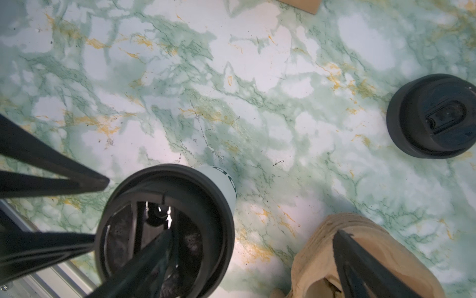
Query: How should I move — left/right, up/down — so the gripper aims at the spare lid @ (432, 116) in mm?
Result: 199 mm right, 34 mm up
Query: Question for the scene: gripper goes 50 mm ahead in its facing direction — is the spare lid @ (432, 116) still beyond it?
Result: Yes
